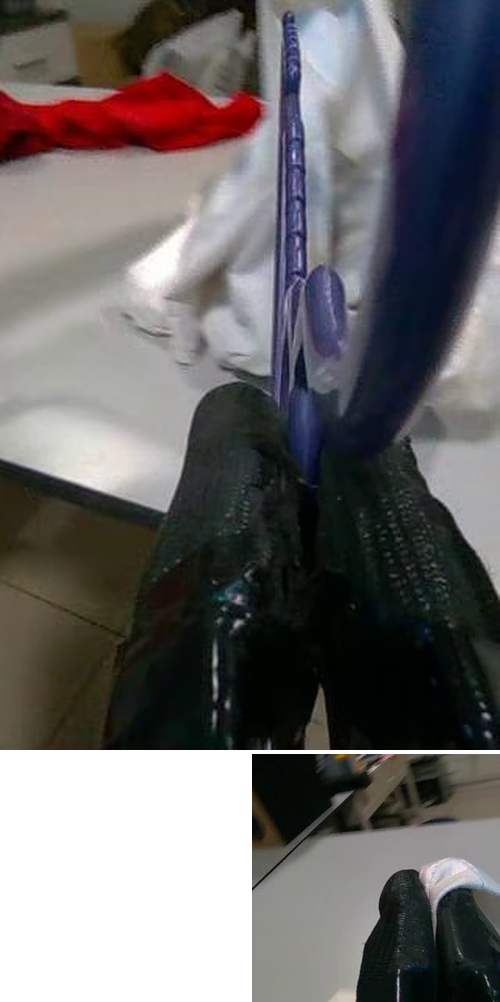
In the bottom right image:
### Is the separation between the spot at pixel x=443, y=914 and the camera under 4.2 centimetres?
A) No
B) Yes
A

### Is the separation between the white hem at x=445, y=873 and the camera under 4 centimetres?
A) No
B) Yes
A

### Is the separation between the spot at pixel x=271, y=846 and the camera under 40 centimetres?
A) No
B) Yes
A

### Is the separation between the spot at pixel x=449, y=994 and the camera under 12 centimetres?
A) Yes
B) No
A

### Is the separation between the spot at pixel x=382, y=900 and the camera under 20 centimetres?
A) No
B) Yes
B

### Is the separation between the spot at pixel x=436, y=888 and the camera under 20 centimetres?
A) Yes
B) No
A

